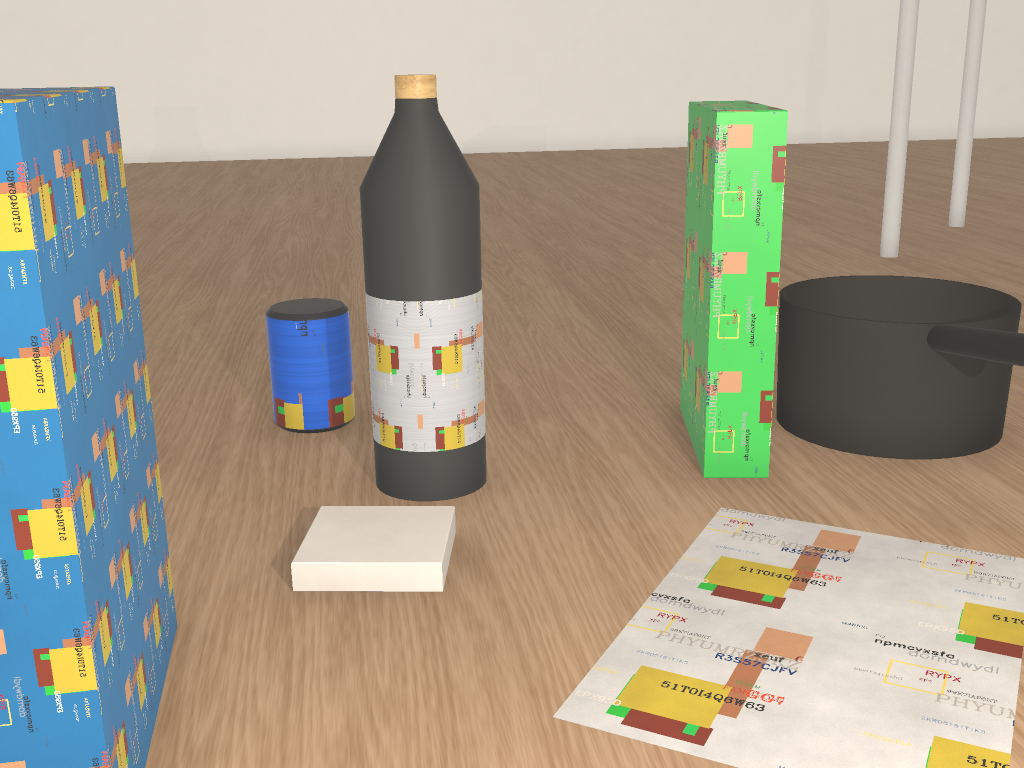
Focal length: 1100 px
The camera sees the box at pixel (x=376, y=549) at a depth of 706 millimeters.
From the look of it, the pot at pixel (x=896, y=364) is 880 millimeters from the camera.
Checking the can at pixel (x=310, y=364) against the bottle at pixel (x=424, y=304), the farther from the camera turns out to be the can.
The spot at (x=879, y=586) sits 689 millimeters from the camera.
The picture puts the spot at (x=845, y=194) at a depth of 2563 millimeters.
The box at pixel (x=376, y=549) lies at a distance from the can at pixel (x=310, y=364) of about 304 millimeters.
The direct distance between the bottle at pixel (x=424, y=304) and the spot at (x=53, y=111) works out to 384 millimeters.
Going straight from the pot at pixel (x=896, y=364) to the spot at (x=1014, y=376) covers 319 millimeters.
